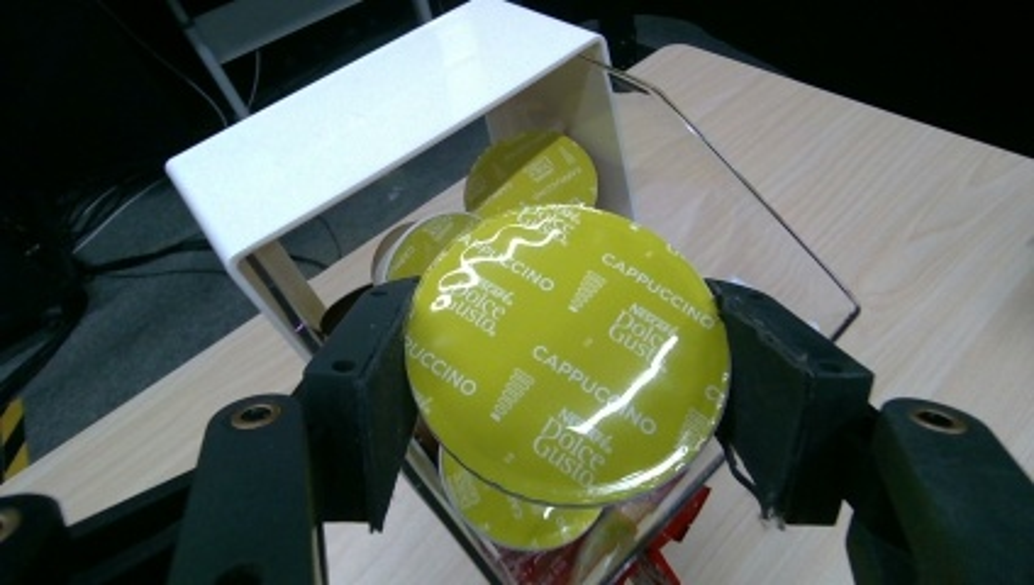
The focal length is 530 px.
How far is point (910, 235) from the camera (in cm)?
40.3
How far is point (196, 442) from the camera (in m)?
0.397
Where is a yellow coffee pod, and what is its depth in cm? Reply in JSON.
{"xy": [569, 347], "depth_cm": 8.2}
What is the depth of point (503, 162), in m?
0.211
